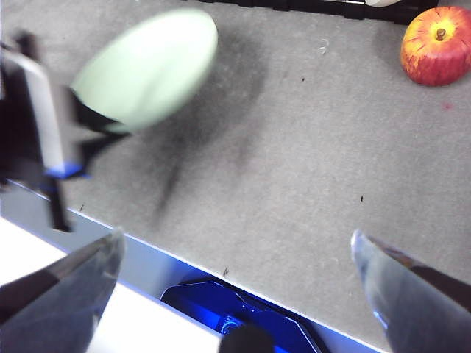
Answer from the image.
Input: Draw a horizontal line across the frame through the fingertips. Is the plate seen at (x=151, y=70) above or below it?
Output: above
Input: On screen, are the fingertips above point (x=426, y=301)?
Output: yes
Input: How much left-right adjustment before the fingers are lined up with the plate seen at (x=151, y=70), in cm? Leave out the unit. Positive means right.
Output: -12
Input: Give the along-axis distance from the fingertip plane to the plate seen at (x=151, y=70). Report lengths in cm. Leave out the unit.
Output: 35
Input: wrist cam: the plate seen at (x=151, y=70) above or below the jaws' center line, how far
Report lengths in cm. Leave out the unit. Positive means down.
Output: -4
